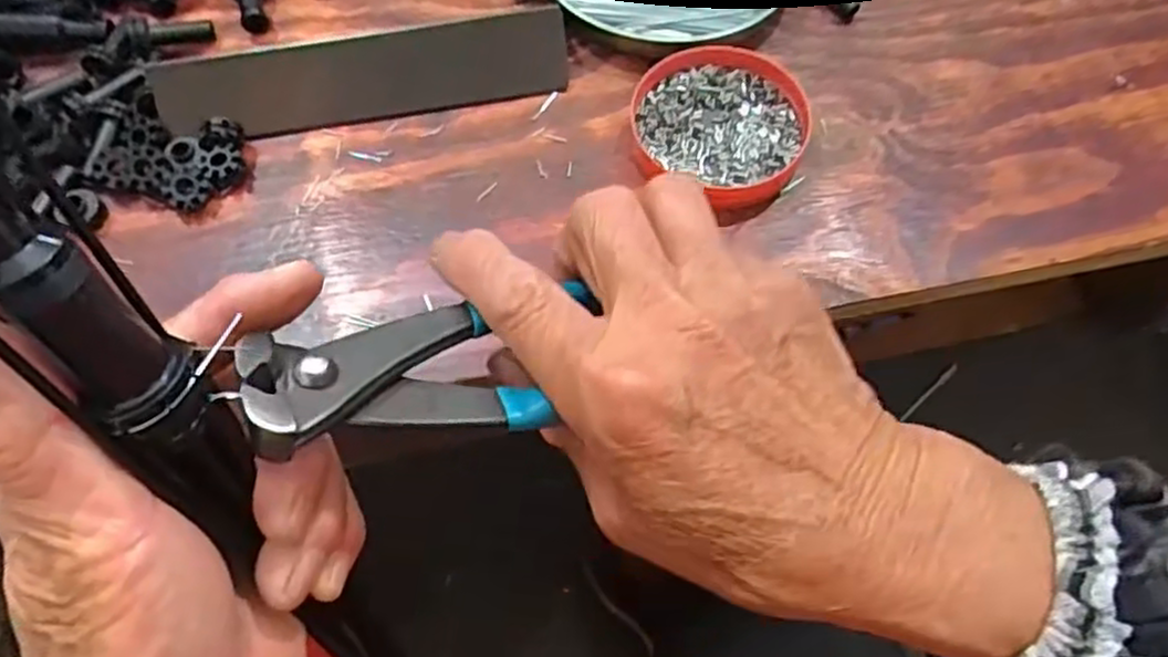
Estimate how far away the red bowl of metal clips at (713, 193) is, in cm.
38.1
